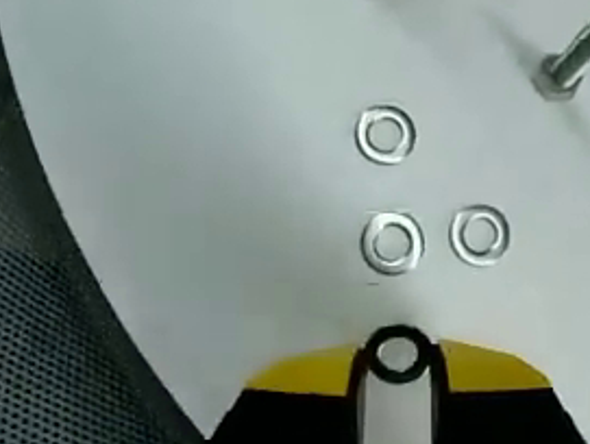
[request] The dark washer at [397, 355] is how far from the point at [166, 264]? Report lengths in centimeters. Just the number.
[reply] 8.0
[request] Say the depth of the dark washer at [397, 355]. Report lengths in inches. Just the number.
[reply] 5.4
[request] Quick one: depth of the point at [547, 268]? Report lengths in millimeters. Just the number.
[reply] 133
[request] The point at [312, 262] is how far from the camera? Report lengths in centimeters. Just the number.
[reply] 14.5
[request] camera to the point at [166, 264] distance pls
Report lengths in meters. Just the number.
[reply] 0.152
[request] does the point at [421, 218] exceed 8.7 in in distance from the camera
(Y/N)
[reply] N
